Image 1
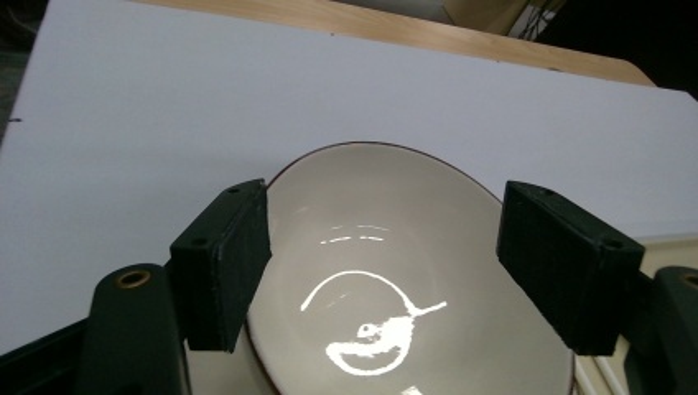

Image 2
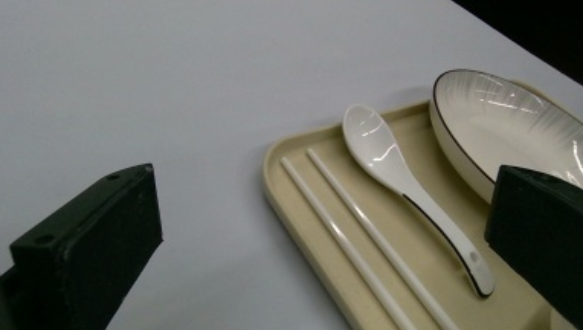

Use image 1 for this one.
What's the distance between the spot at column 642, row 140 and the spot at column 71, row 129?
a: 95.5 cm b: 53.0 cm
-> b: 53.0 cm
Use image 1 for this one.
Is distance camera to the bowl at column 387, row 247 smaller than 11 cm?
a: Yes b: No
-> b: No
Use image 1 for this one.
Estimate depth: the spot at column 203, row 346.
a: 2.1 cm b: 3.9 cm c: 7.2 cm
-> c: 7.2 cm
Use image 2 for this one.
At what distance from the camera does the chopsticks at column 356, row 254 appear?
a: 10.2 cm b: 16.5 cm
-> b: 16.5 cm
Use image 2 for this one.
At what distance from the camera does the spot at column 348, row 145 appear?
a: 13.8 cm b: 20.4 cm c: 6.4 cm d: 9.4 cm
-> b: 20.4 cm
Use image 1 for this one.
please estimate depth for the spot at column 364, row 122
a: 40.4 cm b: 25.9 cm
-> b: 25.9 cm
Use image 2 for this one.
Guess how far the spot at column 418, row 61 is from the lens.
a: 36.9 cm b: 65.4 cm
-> a: 36.9 cm
